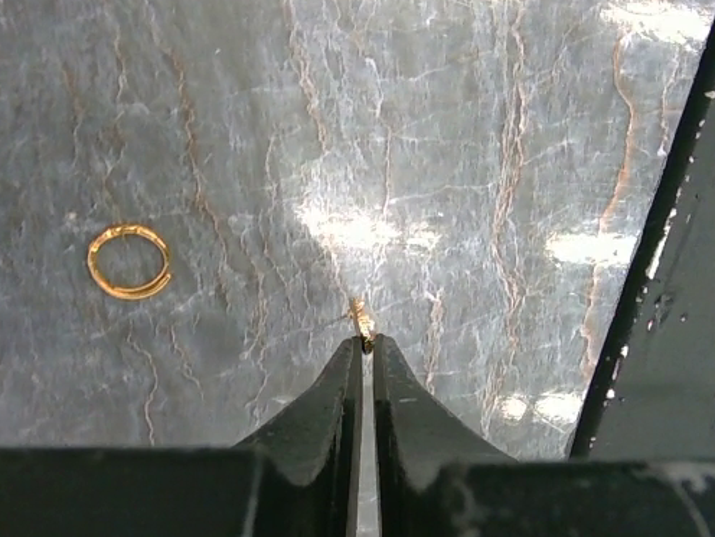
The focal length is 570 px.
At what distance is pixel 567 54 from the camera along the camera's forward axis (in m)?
0.168

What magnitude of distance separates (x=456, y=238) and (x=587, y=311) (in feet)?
0.208

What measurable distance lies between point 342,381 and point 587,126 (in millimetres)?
122

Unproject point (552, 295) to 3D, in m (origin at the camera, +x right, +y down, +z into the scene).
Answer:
(0.069, 0.009, 0.196)

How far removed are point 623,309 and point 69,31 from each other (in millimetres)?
195

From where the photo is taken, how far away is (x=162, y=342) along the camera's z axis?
0.162m

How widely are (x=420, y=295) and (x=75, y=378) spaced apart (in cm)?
10.4

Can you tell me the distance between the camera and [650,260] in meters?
0.203

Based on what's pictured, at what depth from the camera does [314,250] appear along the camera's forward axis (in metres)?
0.166

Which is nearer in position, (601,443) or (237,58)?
(237,58)

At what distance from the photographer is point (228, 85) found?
0.474 ft

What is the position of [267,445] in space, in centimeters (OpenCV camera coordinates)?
(-1.3, 2.5, 8.0)

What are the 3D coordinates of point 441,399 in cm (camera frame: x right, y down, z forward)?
(3.0, 4.6, 19.8)

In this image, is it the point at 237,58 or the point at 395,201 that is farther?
the point at 395,201

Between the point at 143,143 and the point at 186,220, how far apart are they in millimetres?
22

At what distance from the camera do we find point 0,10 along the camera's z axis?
0.127 meters

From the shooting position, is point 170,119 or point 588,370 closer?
point 170,119

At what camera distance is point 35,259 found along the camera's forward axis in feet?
0.476

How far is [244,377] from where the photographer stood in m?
0.173

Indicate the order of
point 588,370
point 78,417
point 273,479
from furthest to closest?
1. point 588,370
2. point 78,417
3. point 273,479

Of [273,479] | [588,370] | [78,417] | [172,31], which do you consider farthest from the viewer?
[588,370]

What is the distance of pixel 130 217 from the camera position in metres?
0.149

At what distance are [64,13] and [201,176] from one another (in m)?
0.047
